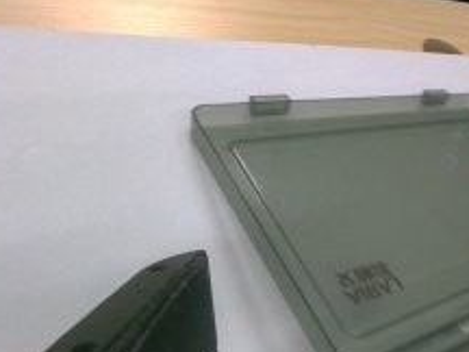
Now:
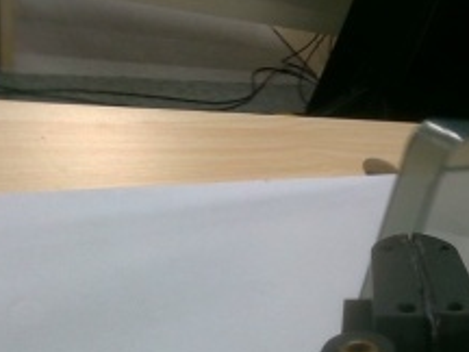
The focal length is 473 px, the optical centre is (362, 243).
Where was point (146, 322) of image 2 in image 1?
[171, 182]
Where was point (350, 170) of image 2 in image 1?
[407, 46]
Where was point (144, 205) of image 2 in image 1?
[173, 57]
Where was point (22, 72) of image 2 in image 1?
out of view
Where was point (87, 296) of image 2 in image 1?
[107, 147]
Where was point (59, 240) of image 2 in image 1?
[76, 84]
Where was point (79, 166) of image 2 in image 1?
[104, 14]
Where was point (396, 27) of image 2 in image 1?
out of view
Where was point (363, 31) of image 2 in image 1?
out of view
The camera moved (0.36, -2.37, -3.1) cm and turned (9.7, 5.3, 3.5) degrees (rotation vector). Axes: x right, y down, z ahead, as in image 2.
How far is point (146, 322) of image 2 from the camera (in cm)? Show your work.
Same point in image 1: (171, 182)
Lens distortion: small
Without the rotation = (171, 182) rotated by (-9.7, -5.3, -3.5) degrees = (118, 275)
Disparity in y = 275 - 322 = -47 px
Pixels from centre = 275 - 243 = 32 px
Depth = (focal length * move down - pixels from centre * move ahead) / disparity = (473 * (-2.37) - 32 * (-3.1)) / (-47) = (-1121.01 - (-99.2)) / (-47) = -1021.81 / (-47) = 21.7 cm
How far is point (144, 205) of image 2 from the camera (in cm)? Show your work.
Same point in image 1: (173, 57)
Lens distortion: small
Without the rotation = (173, 57) rotated by (-9.7, -5.3, -3.5) degrees = (122, 152)
Disparity in y = 152 - 205 = -53 px
Pixels from centre = 152 - 243 = -91 px
Depth = (focal length * move down - pixels from centre * move ahead) / disparity = (473 * (-2.37) - (-91) * (-3.1)) / (-53) = (-1121.01 - 282.1) / (-53) = -1403.11 / (-53) = 26.5 cm
